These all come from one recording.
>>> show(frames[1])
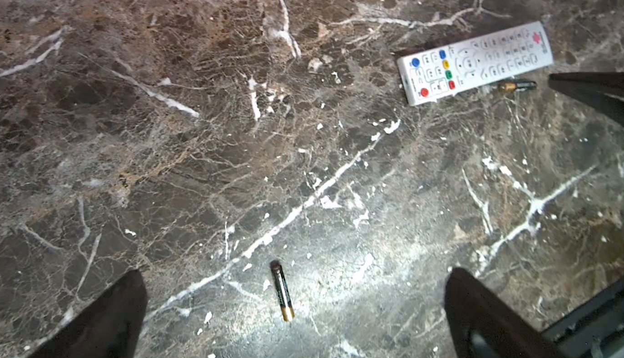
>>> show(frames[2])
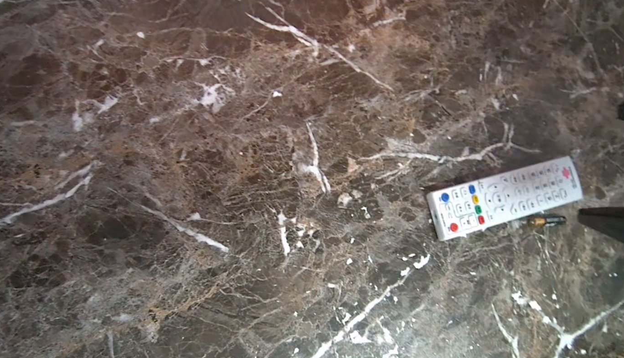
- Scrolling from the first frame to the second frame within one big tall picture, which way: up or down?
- Up.
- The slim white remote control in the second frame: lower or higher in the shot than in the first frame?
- Lower.
